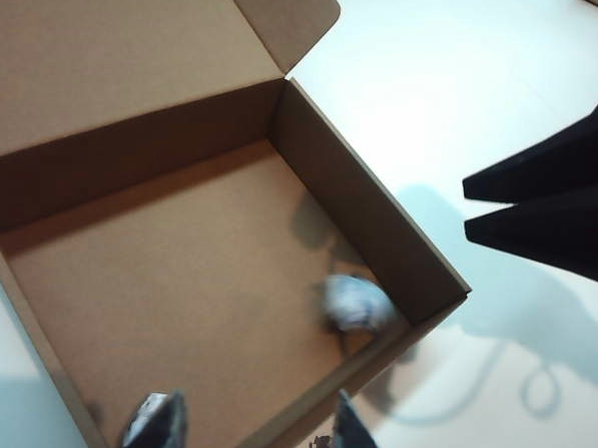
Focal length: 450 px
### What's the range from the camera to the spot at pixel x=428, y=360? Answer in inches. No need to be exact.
About 12 inches.

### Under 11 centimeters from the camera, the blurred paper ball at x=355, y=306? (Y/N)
N

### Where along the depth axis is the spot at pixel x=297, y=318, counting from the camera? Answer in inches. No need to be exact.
Somewhere near 11 inches.

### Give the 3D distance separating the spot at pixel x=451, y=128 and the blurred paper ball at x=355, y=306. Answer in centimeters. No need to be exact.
About 25 centimeters apart.

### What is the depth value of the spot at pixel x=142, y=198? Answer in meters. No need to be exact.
About 0.30 meters from the camera.

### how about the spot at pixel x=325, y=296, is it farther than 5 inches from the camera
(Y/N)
Y

